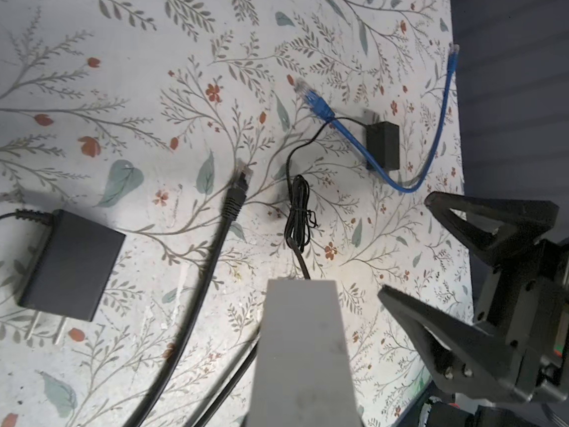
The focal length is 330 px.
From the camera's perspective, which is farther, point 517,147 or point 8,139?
point 517,147

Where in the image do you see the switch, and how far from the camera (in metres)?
(299, 393), 0.068 metres

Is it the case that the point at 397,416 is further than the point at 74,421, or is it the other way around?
the point at 397,416

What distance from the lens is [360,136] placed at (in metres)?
0.390

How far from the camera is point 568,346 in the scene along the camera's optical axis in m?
0.169

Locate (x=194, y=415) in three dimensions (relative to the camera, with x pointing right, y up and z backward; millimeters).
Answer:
(-67, -143, -246)

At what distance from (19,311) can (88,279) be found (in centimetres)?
4.1

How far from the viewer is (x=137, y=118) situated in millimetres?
228

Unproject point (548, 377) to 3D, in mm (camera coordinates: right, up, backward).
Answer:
(140, -82, -166)

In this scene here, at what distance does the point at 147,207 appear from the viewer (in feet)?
0.753

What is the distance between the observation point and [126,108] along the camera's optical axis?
0.736 ft

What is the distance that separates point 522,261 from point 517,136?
46.4 cm

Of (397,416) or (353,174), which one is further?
(397,416)

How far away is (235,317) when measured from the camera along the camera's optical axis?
0.272 meters

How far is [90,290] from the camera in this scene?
18.3 centimetres

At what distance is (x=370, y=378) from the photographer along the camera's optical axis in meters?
0.395

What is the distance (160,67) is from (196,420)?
240 mm

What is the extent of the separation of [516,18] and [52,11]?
658 millimetres
